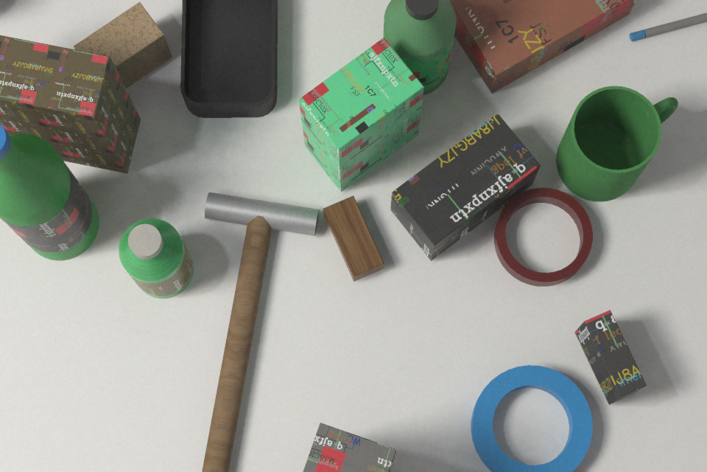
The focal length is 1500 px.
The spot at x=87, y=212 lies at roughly 1.43 metres from the camera.
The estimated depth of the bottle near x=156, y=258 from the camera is 1.37 metres.
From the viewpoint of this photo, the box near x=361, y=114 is 1.35 metres away.
